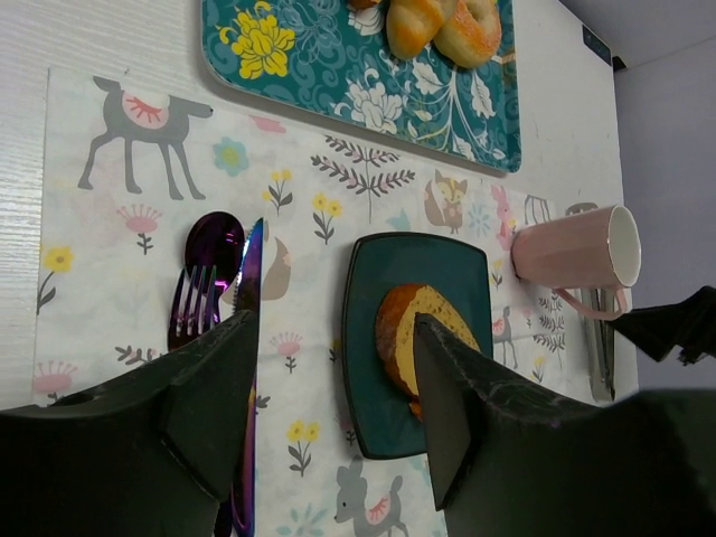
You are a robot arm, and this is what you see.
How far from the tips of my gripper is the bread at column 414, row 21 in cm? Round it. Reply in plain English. About 34 centimeters straight-line.
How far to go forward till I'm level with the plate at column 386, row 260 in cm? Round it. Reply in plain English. That'd be 15 centimeters.
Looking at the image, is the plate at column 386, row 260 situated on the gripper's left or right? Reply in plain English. Easy: right.
